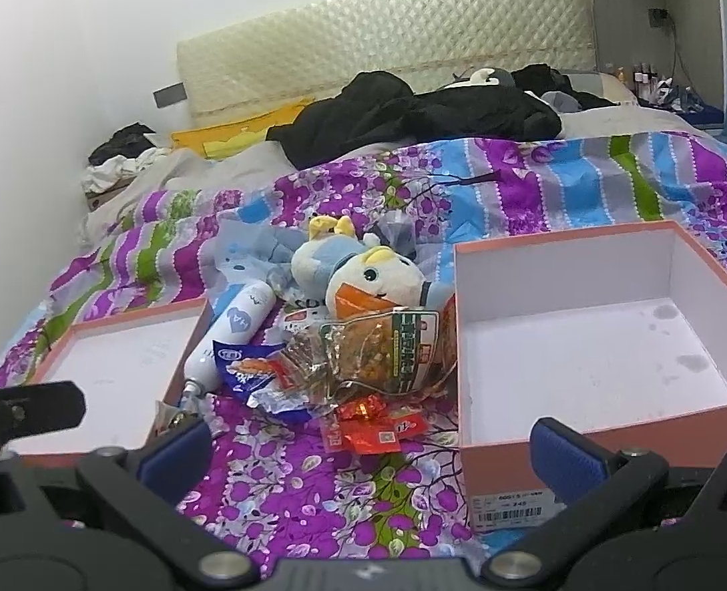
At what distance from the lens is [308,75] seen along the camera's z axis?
6.586 feet

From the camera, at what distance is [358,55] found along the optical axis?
1.964 m

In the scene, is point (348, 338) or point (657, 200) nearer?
point (348, 338)

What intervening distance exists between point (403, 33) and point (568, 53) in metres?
0.729

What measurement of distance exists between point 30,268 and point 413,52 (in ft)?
5.834

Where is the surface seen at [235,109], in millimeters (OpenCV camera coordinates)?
(-581, -845, 2095)

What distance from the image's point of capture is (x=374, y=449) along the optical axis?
46.8 cm

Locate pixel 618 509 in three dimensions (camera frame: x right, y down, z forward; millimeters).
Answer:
(40, 34, 66)

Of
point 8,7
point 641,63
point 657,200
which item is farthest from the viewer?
point 641,63

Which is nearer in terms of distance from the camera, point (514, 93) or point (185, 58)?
point (514, 93)

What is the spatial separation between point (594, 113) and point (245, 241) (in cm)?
100.8

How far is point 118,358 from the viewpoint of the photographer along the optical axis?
2.532ft

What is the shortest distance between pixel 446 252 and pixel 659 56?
6.320ft

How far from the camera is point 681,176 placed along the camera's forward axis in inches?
31.61

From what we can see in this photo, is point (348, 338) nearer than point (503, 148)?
Yes

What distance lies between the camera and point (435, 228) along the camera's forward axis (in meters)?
0.871

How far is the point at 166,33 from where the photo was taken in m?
1.994

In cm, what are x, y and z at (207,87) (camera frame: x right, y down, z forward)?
(-71.6, -95.8, 206.0)

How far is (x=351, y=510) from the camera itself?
44.4 cm

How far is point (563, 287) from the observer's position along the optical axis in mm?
631

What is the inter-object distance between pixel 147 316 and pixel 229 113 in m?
1.546

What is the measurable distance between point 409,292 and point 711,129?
1.777 meters

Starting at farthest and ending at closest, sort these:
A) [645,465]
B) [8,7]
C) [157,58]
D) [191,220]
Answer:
[157,58] > [8,7] > [191,220] > [645,465]
